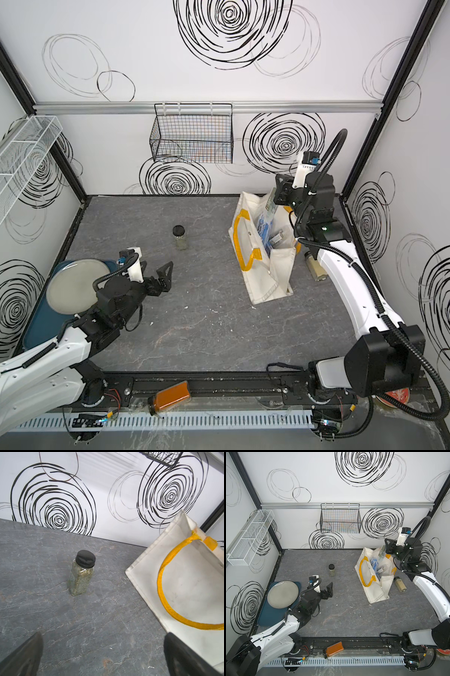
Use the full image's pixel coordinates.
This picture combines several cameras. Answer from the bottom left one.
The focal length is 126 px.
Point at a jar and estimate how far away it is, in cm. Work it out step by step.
Position in the image: (81, 578)
Edge pixels: (76, 595), (87, 550)
Size in pixels = √((87 − 76)² + (595 − 550)²) = 46 px
Actual size ≈ 10.7 cm
Depth = focal length × actual size ÷ size in pixels = 126 × 10.7 ÷ 46 = 29.3 cm
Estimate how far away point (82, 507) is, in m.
0.51
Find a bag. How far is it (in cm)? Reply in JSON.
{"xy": [197, 578], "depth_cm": 30.9}
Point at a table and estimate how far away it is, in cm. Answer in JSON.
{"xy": [3, 568], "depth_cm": 30.0}
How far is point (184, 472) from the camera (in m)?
0.51
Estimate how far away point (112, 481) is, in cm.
47.9
